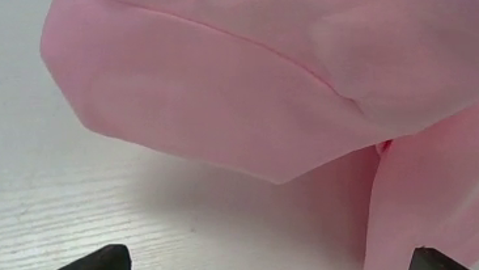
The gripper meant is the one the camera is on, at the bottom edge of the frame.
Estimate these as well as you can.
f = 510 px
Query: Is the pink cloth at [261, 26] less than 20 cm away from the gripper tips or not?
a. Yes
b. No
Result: a
